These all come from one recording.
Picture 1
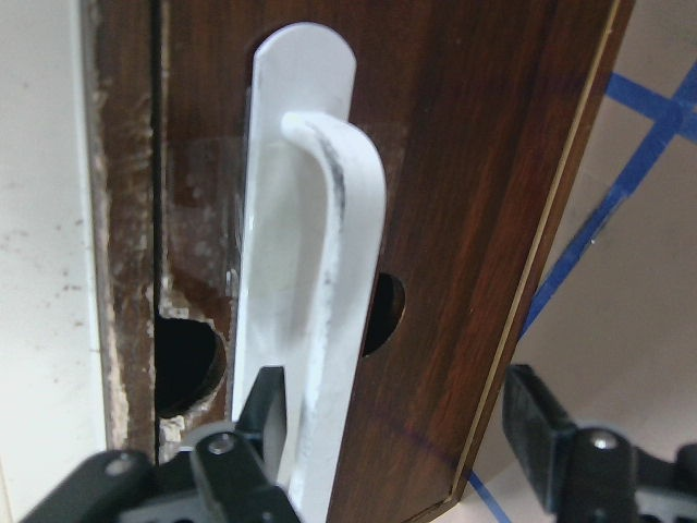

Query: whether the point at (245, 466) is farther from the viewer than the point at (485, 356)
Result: No
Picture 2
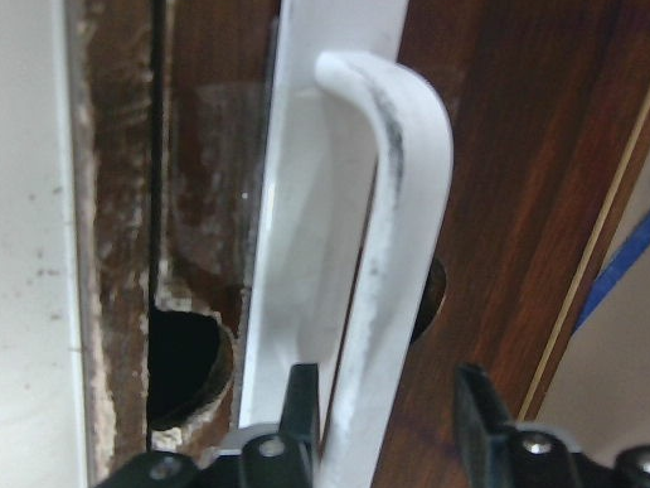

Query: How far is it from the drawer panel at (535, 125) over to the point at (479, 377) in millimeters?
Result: About 83 mm
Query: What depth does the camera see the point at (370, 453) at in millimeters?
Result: About 140 mm
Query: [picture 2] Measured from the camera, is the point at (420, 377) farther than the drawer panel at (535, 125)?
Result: Yes
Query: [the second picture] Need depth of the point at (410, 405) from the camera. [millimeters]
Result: About 216 mm
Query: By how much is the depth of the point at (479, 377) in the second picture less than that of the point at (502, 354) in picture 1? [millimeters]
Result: 136 mm
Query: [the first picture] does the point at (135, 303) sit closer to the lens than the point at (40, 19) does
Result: No
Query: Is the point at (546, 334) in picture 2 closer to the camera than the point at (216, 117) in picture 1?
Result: No
